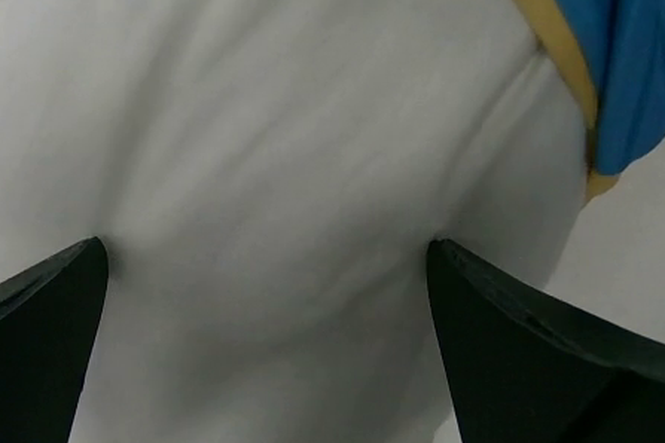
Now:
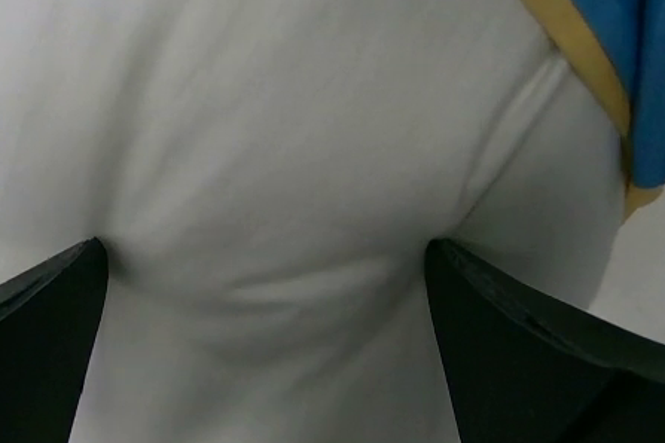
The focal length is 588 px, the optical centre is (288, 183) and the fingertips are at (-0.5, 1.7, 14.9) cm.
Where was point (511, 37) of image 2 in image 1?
[503, 36]
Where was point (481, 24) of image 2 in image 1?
[477, 21]
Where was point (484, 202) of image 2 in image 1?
[472, 197]
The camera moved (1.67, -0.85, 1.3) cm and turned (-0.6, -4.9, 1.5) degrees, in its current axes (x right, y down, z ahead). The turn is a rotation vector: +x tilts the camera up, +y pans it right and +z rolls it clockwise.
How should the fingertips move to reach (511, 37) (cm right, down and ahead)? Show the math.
Match in image 1: (503, 36)
Lens distortion: small
Corrected for the turn = (503, 36) rotated by (0.6, 4.9, -1.5) degrees = (558, 18)
Disparity in x = 558 − 511 = 47 px
Pixels from centre = 558 − 288 = 270 px
Depth = (focal length × move right − pixels from centre × move ahead) / disparity = (588 × 1.67 − 270 × 1.3) / 47 = (981.96 − 351) / 47 = 630.96 / 47 = 13.4 cm
Right of the camera = (x − centre x) × depth / focal length = (511 − 288) × 13.4 / 588 = 5.1 cm
Down from the camera = (y − centre y) × depth / focal length = (37 − 183) × 13.4 / 588 = -3.3 cm
From the fingertips = (right, down, depth) − fingertips = (5.1, -3.3, 13.4) − (-0.5, 1.7, 14.9) = (5.6, -5.0, -1.5) cm
Between the fingers? no
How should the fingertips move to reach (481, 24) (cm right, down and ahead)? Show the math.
Match in image 1: (477, 21)
Lens distortion: small
Corrected for the turn = (477, 21) rotated by (0.6, 4.9, -1.5) degrees = (530, 3)
Disparity in x = 530 − 481 = 49 px
Pixels from centre = 530 − 288 = 242 px
Depth = (focal length × move right − pixels from centre × move ahead) / disparity = (588 × 1.67 − 242 × 1.3) / 49 = (981.96 − 314.6) / 49 = 667.36 / 49 = 13.6 cm
Right of the camera = (x − centre x) × depth / focal length = (481 − 288) × 13.6 / 588 = 4.5 cm
Down from the camera = (y − centre y) × depth / focal length = (24 − 183) × 13.6 / 588 = -3.7 cm
From the fingertips = (right, down, depth) − fingertips = (4.5, -3.7, 13.6) − (-0.5, 1.7, 14.9) = (5.0, -5.4, -1.3) cm
Between the fingers? no
